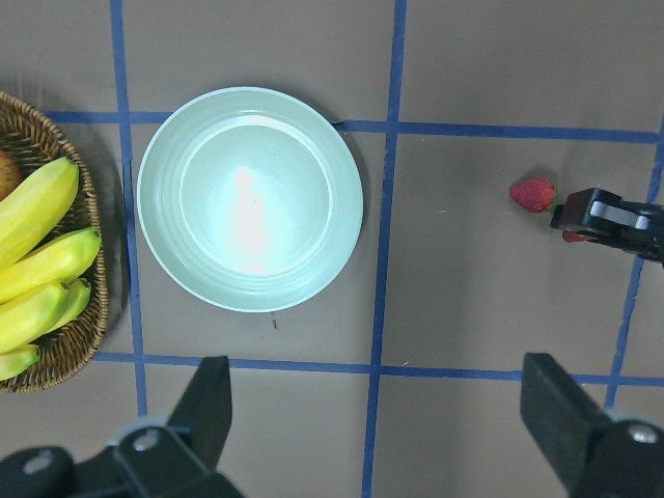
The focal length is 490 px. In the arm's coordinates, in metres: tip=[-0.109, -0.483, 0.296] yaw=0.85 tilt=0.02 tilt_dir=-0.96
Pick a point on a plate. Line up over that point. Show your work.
Plate: pixel (250, 196)
Going straight down, the gripper lands at: (362, 220)
Gap right in the image: about -0.101 m
Gap up in the image: about 0.021 m
Image right, in the arm's axes = (cos(yaw), sin(yaw)) = (cos(0.85), sin(0.85)) = (0.660, 0.751)
Image up, in the arm's axes = (-sin(yaw), cos(yaw)) = (-0.751, 0.660)
Move = gap right * image right + gap up * image up = -0.101 * (0.660, 0.751) + 0.021 * (-0.751, 0.660) = (-0.082, -0.062) m
Goal = tip + move = (-0.109, -0.483) + (-0.082, -0.062) = (-0.191, -0.545) m
Length of the move = sqrt((-0.082)^2 + (-0.062)^2) = 0.103 m
Lined up before the move (within 0.02 m)? 0.103 >= 0.02, so no
